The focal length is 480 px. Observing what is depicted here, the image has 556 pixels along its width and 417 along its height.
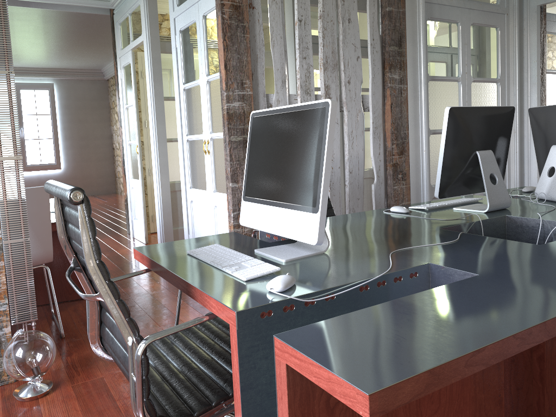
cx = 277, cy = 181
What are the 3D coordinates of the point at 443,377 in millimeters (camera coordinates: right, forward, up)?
(271, 784, -320)

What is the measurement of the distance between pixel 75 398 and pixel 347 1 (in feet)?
9.17

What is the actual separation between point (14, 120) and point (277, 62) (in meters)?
1.49

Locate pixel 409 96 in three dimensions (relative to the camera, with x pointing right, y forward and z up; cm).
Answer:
(96, 351, 62)

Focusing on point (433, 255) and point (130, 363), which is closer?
point (130, 363)

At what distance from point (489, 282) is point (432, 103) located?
277 cm

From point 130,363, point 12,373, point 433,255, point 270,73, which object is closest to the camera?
point 130,363

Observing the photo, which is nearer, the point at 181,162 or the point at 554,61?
the point at 181,162

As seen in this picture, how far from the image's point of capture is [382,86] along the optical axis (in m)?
3.43

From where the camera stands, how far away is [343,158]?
5.23m

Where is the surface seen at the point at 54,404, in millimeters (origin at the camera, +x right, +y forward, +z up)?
(-987, 2119, -981)

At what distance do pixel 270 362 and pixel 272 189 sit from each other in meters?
0.61

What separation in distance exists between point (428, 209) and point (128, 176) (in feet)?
14.3

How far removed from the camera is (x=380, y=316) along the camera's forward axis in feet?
3.27

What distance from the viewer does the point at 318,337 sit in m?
0.90

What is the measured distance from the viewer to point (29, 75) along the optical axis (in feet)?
35.4

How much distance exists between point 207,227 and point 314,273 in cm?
265

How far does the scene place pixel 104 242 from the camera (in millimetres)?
5729

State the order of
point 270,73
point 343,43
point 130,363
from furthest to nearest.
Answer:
1. point 270,73
2. point 343,43
3. point 130,363

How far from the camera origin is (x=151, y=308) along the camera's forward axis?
10.9 ft

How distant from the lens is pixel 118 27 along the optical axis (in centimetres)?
567

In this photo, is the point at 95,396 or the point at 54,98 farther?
the point at 54,98

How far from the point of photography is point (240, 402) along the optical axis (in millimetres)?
1090
